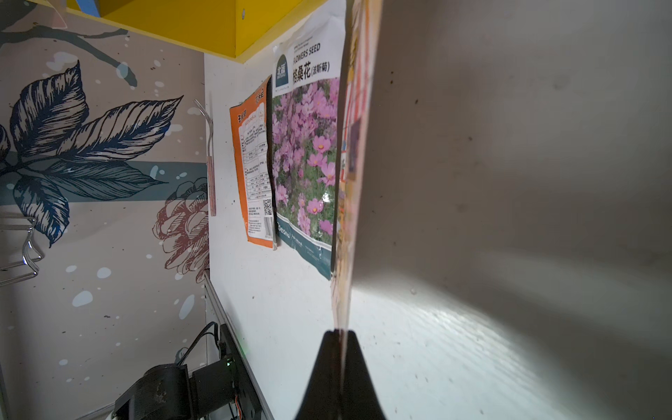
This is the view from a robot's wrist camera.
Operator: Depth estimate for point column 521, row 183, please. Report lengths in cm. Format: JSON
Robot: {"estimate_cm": 8.4}
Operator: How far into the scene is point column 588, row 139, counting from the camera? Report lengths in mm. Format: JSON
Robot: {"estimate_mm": 71}
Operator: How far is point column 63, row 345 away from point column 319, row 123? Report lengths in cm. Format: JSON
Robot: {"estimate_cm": 74.9}
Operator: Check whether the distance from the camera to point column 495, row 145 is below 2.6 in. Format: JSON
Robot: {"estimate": false}
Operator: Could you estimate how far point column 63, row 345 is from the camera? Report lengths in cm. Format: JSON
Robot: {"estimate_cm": 50.6}
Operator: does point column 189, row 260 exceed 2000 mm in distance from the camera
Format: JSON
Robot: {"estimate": false}
